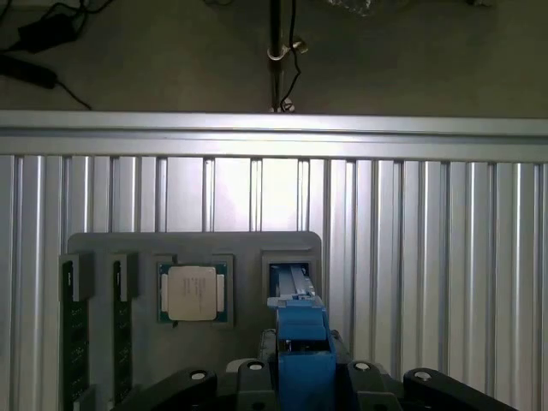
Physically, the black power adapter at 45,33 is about 0.188 m in length.
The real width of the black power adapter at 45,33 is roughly 0.094 m.
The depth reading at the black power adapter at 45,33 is 1.099 m.
